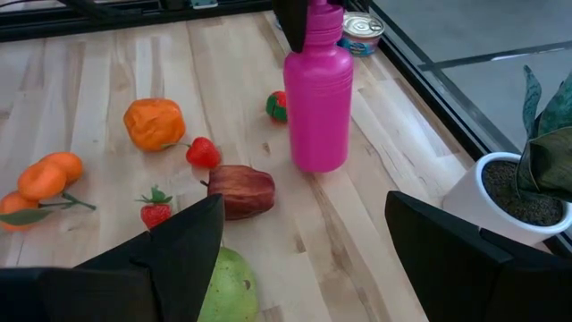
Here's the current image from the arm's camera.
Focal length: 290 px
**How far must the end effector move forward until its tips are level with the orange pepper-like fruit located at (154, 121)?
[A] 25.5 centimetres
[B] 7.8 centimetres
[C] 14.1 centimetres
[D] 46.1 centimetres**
A

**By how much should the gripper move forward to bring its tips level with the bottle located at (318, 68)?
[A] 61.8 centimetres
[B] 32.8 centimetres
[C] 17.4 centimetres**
C

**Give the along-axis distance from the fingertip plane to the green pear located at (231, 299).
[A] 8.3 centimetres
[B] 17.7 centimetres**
A

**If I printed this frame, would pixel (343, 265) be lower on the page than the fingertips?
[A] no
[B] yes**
B

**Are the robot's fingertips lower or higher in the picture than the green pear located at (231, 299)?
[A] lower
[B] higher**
B

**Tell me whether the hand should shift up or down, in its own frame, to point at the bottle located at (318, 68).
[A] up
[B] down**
A

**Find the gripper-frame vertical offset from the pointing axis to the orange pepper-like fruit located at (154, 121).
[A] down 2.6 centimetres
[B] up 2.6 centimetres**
A

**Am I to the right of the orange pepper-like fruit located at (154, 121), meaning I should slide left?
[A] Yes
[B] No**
A

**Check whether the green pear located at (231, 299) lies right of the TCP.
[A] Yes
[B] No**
B

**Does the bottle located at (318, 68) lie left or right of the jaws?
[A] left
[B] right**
B

